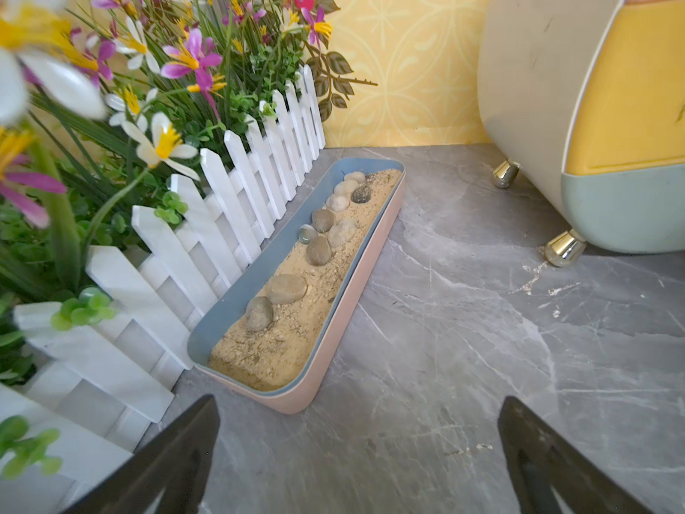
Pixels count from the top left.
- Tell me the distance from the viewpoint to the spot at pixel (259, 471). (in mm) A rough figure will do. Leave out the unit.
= 182
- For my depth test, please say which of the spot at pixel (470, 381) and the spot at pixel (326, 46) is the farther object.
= spot at pixel (326, 46)
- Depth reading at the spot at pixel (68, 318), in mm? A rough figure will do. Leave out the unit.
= 142
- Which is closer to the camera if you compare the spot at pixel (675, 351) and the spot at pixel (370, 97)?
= spot at pixel (675, 351)
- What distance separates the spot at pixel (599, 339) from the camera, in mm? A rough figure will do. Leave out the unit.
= 198
